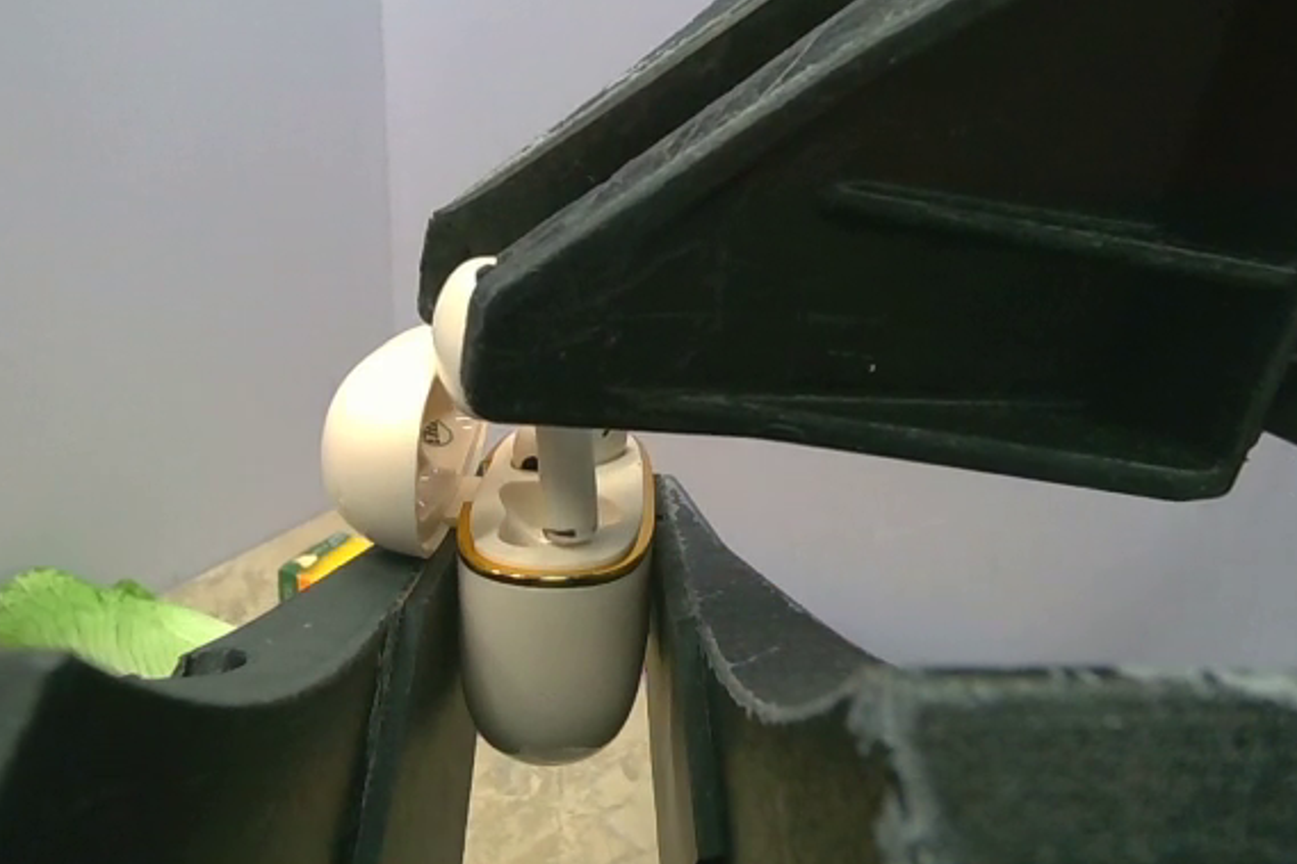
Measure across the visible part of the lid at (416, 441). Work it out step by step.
True size ≈ 2.0 cm
Opposite edges: (334, 402), (475, 470)
Size in pixels = √((475 - 334)² + (470 - 402)²) = 157 px
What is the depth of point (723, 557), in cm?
10.6
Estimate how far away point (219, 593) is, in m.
0.74
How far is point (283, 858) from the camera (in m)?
0.06
